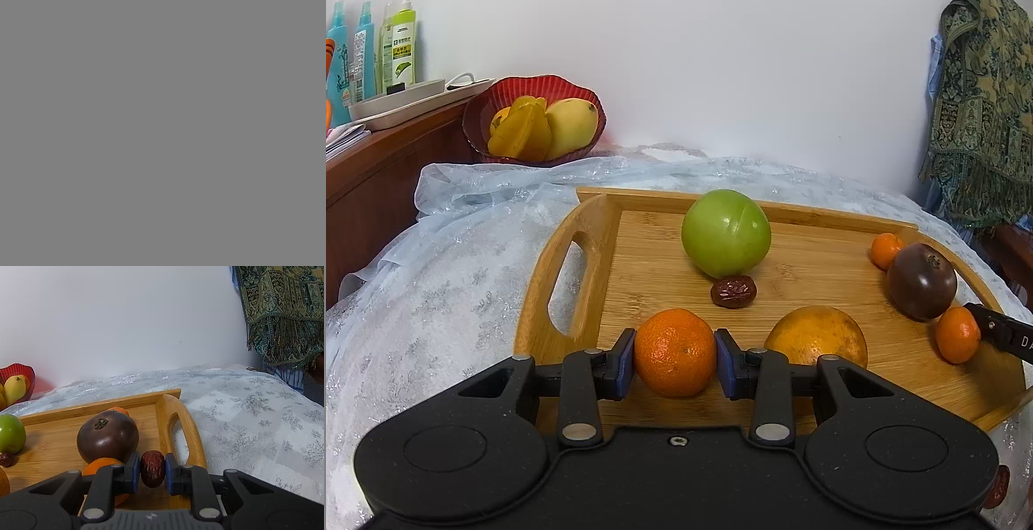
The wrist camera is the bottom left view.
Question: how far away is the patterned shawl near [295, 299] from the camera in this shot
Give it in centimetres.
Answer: Somewhere near 46.9 cm.

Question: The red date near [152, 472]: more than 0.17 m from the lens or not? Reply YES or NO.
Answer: NO

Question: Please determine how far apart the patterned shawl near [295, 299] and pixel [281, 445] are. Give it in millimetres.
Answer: It's about 542 mm.

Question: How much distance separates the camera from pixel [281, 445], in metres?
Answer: Close to 0.199 m.

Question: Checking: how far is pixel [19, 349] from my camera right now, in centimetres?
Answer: Roughly 57.3 cm.

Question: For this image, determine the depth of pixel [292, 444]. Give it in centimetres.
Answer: Approximately 19.7 cm.

